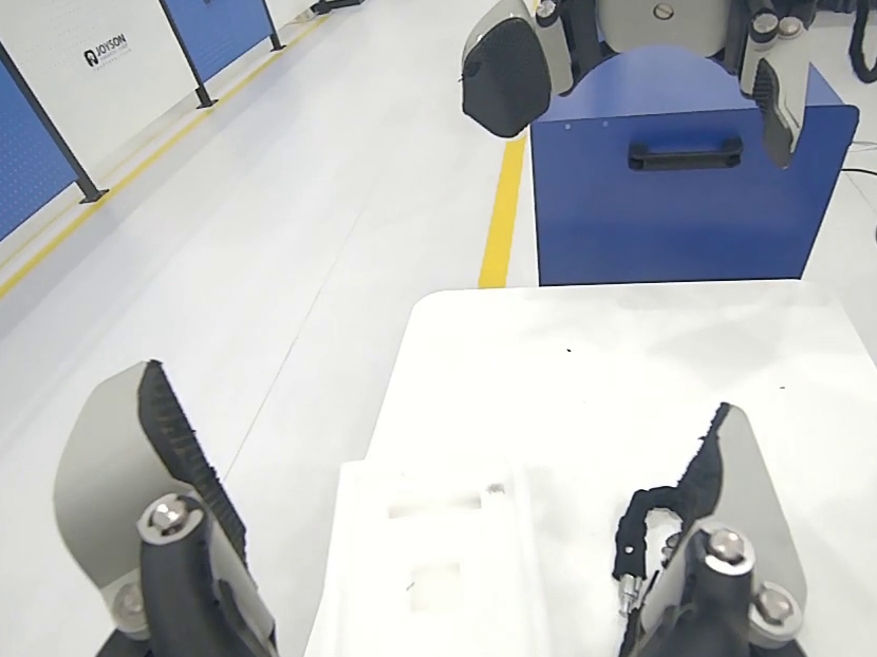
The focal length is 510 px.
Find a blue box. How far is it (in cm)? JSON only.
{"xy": [610, 221], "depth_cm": 76.0}
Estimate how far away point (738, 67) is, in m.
0.208
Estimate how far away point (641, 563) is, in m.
0.461
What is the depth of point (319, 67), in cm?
410.1
